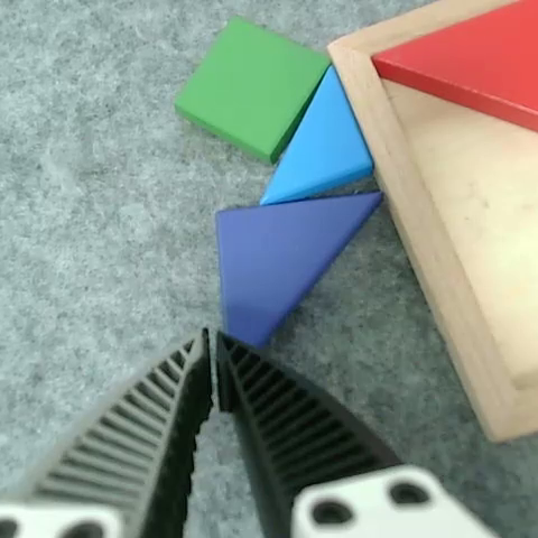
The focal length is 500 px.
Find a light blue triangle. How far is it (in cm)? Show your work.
Pixel: (325, 141)
Endpoints: (295, 134), (371, 174)
Size in pixels = √((371 − 295)² + (174 − 134)²) = 86 px
Actual size ≈ 2.5 cm
Depth = focal length × actual size ÷ size in pixels = 500 × 2.5 ÷ 86 = 14.5 cm
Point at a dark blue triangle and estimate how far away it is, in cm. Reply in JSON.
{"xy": [274, 263], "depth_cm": 13.8}
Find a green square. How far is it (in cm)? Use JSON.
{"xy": [252, 83], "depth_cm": 15.1}
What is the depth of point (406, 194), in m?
0.14
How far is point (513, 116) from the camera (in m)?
0.14
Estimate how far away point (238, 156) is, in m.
0.15
